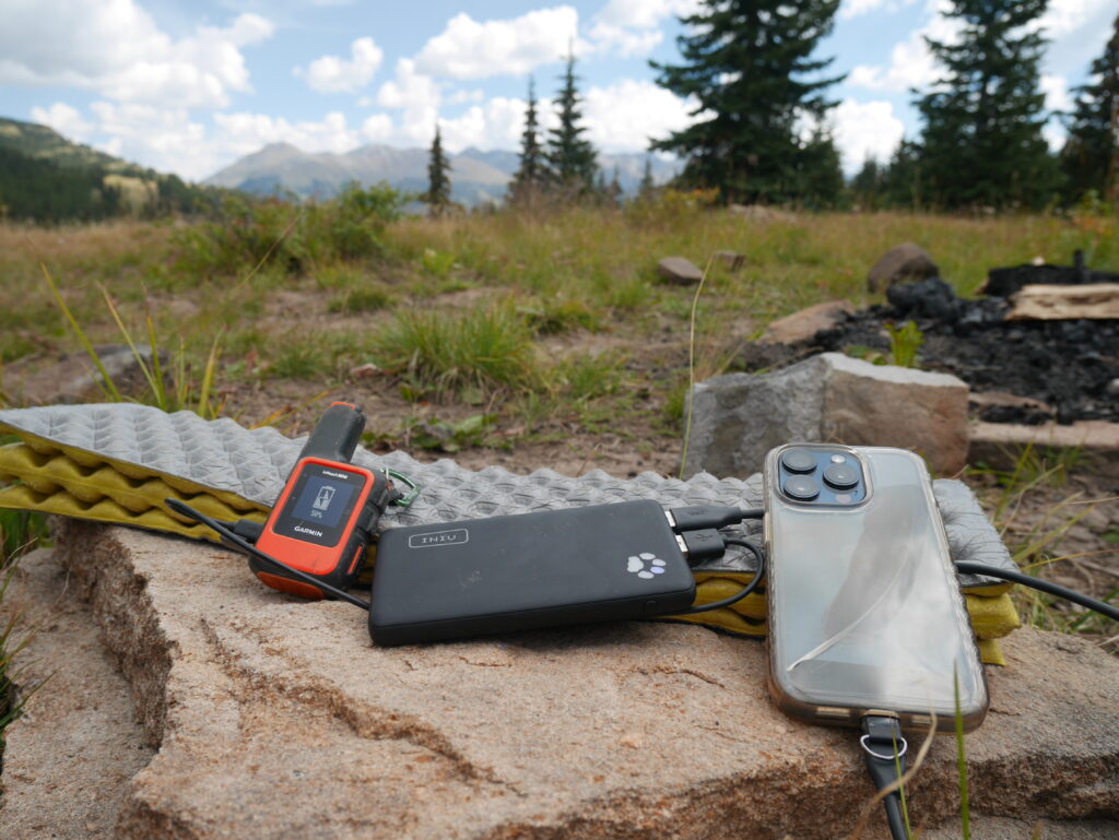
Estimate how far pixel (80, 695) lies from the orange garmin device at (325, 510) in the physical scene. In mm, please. 156 mm
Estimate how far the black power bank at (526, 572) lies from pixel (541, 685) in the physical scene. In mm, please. 51 mm
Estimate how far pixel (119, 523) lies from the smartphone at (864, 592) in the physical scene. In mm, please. 398 mm
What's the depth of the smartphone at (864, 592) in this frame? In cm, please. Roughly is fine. 33 cm
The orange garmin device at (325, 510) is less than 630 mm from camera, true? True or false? true
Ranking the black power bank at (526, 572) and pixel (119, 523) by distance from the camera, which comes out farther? pixel (119, 523)
